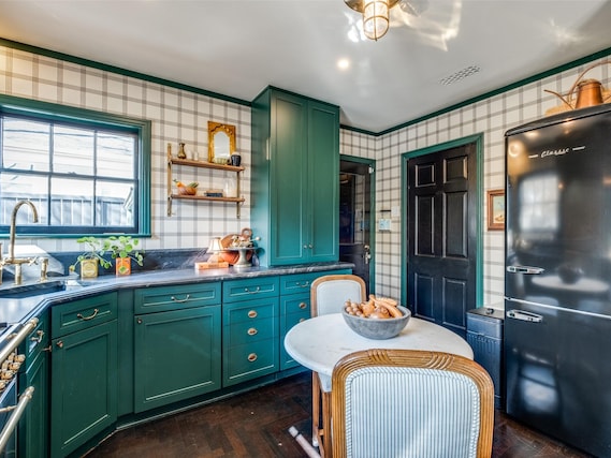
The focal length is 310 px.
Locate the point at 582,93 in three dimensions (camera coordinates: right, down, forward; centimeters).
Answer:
(180, -88, 192)

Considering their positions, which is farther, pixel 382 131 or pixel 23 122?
pixel 382 131

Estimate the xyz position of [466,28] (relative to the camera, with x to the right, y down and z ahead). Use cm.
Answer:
(109, -135, 203)

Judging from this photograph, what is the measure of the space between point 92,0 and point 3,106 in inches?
43.3

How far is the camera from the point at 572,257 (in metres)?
1.79

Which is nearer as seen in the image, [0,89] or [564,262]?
[564,262]

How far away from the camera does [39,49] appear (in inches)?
93.7

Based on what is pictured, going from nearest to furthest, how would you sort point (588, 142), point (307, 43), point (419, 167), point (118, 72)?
point (588, 142), point (307, 43), point (118, 72), point (419, 167)

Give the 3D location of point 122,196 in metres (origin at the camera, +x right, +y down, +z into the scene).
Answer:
(-1.61, -0.29, 2.79)

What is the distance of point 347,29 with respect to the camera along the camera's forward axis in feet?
6.78

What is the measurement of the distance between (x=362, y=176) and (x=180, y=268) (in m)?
2.57

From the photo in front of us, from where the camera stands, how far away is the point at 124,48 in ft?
7.81

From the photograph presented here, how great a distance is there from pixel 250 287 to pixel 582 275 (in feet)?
7.41

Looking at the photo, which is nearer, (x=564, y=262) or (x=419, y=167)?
(x=564, y=262)

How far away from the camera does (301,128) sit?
311 centimetres

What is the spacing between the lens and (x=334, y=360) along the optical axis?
1255 mm

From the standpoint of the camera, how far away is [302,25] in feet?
6.74

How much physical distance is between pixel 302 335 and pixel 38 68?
9.08 ft

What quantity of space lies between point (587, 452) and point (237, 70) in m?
3.61

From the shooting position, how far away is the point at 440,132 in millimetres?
3417

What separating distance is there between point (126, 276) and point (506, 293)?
113 inches

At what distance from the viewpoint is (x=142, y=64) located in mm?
2605

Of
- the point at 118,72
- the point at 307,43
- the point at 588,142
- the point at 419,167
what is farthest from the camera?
the point at 419,167
